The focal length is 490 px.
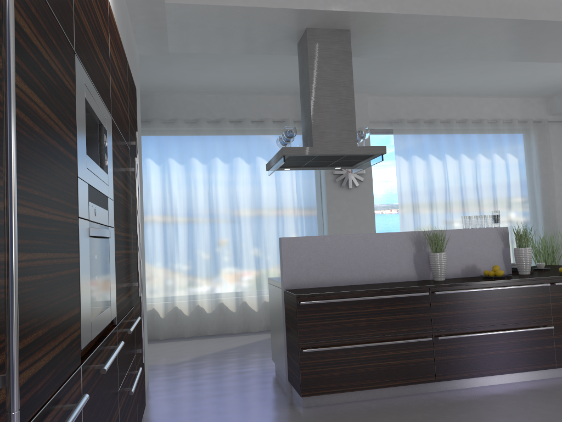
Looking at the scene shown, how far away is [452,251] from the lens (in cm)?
449

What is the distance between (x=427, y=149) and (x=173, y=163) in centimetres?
397

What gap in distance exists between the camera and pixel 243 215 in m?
7.12

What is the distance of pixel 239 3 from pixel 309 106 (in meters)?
1.06

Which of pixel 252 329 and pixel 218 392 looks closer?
pixel 218 392

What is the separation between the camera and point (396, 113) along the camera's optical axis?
7.77m

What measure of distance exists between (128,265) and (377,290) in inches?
76.8

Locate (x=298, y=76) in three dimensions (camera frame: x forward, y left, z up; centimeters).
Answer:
(660, -23, 183)

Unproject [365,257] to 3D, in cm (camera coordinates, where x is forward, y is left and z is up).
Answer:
(432, -75, -41)

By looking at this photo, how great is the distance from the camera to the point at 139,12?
4.01 metres

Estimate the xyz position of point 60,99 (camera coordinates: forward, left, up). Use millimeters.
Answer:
(1366, 620, 312)

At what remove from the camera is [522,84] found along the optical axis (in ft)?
24.6

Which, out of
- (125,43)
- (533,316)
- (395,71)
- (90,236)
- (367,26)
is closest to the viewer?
(90,236)

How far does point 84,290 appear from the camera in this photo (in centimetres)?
160

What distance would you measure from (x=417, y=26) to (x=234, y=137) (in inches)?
133

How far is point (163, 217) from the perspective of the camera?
6.85m

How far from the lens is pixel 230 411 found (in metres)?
3.68

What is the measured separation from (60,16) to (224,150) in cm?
570

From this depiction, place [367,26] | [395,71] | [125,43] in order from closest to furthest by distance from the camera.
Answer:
[125,43]
[367,26]
[395,71]

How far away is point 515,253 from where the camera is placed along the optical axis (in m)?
4.50

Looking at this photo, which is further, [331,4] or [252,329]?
[252,329]

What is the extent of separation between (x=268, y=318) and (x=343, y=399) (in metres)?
3.39
